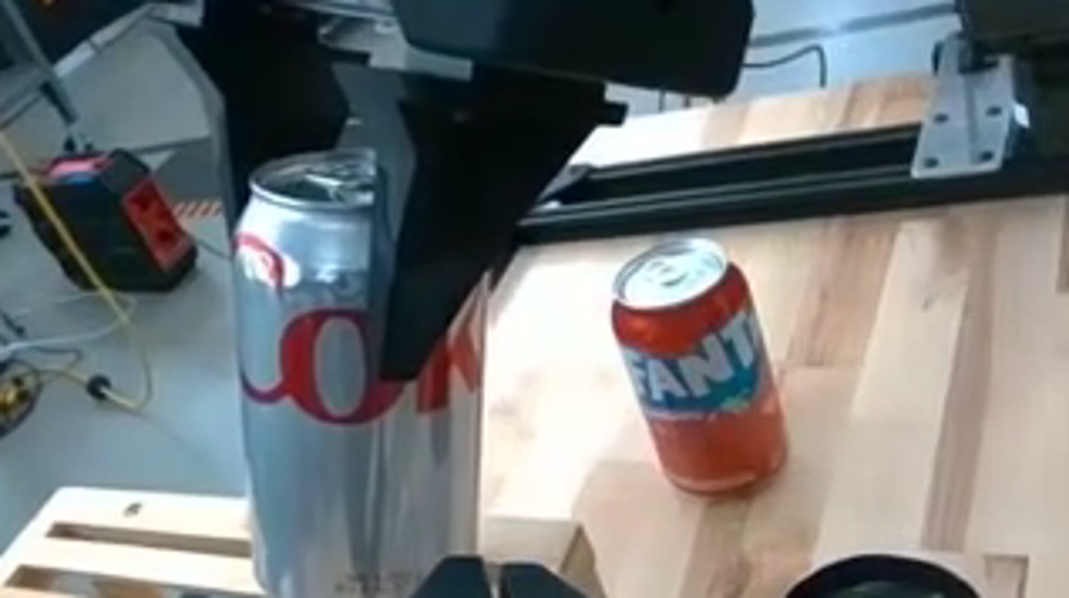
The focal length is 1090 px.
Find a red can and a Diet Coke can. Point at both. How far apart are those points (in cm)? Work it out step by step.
Red can: at (687, 310), depth ≈ 48.9 cm
Diet Coke can: at (364, 445), depth ≈ 27.2 cm
Offset across the image ≈ 15.0 cm
Depth offset = 48.9 − 27.2 = 21.7 cm
Straight-line distance = √(offset across the image² + depth offset²) = √(15.0² + 21.7²) = 26.4 cm
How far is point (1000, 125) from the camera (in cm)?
66.1
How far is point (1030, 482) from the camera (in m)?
0.488
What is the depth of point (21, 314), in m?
3.476
